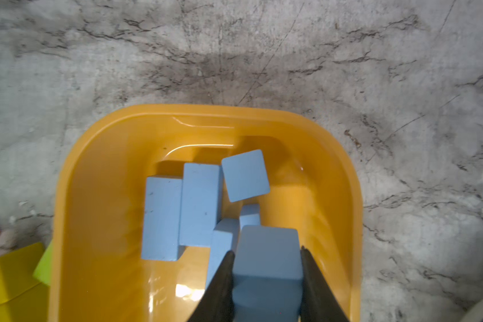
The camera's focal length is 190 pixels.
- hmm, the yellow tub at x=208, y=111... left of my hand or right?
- left
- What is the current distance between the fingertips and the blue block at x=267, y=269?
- 2.1 cm
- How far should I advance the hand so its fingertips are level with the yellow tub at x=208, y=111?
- 3.9 cm
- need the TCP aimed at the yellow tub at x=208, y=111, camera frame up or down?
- up
